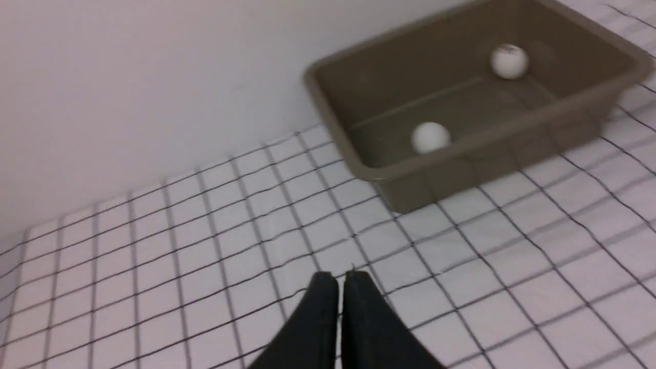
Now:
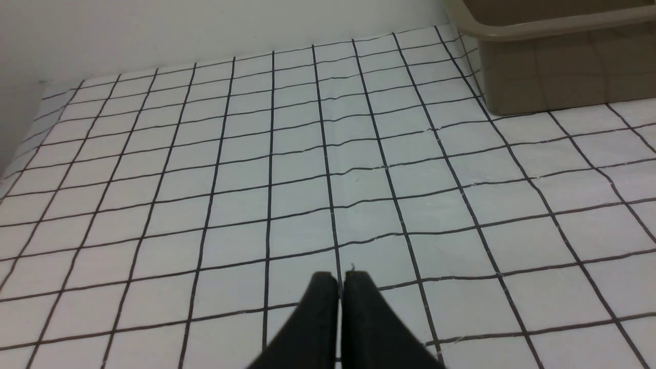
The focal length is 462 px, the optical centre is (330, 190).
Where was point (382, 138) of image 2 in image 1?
[313, 254]
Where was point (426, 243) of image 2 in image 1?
hidden
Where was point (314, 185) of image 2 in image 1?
[267, 317]
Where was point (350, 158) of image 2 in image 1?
[291, 281]
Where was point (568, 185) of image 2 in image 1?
[463, 276]
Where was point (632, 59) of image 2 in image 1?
[489, 160]
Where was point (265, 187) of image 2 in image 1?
[226, 329]
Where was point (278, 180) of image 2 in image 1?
[235, 318]
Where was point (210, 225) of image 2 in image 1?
out of view
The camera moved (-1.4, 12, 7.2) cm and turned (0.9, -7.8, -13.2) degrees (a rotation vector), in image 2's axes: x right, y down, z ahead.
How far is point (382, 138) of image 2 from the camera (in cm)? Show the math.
Match in image 1: (313, 254)
Lens distortion: small
Without the rotation = (313, 254) rotated by (-0.9, 7.8, 13.2) degrees = (360, 263)
Shift in y = 263 - 138 = 125 px
Pixels from centre = 263 - 190 = 73 px
Depth = (focal length * move down - pixels from centre * move ahead) / shift = (462 * 12 - 73 * 7.2) / 125 = (5544 - 525.6) / 125 = 5018.4 / 125 = 40.1 cm
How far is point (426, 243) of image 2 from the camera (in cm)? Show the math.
Match in image 1: hidden, so can't triangulate
Depth by eye ~ 30.6 cm
